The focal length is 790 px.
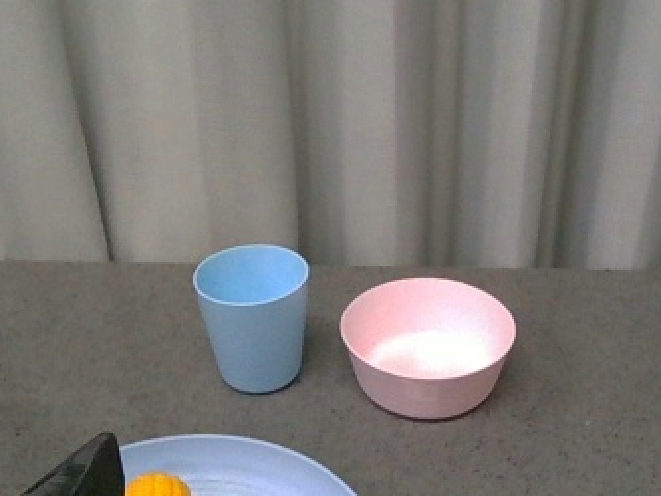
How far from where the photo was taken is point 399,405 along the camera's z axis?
51.7 cm

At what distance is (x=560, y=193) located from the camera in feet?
2.283

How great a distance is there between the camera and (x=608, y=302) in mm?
646

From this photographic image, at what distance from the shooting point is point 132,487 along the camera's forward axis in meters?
0.422

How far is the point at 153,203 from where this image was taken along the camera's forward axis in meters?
0.703

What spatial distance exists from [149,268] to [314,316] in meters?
0.166

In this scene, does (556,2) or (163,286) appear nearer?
(556,2)

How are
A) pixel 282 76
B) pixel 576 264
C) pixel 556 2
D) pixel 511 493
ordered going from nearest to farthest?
pixel 511 493
pixel 556 2
pixel 282 76
pixel 576 264

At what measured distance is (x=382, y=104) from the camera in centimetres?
64.0

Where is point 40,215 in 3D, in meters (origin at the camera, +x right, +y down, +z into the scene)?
(-0.253, -0.028, 0.704)

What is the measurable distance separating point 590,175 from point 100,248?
44.3 cm

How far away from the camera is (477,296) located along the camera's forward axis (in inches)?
22.92

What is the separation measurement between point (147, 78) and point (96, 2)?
0.067m

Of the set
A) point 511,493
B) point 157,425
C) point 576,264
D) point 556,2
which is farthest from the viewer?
point 576,264

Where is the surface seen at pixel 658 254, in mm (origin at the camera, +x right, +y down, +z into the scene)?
(295, 6, 699)

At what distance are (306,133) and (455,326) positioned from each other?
8.36 inches

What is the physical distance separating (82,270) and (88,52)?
0.190m

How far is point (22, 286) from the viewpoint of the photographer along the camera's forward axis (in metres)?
0.692

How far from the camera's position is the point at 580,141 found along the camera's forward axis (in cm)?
67.4

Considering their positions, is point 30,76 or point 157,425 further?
point 30,76

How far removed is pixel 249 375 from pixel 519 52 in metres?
0.326

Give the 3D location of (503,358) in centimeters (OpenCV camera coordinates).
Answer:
(11.2, 7.1, 50.4)

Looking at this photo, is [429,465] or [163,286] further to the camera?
[163,286]
